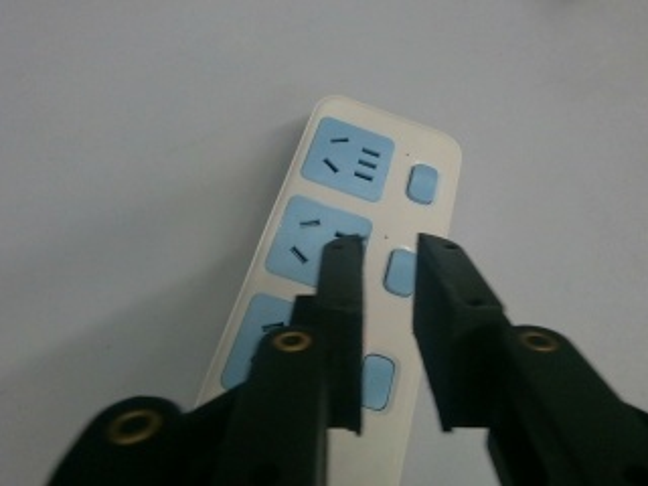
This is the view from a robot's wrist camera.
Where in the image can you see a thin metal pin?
I can't spot any thin metal pin.
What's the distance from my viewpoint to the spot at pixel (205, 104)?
Around 22.2 cm.
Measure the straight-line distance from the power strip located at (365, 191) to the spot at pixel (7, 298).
Roughly 14.6 cm.
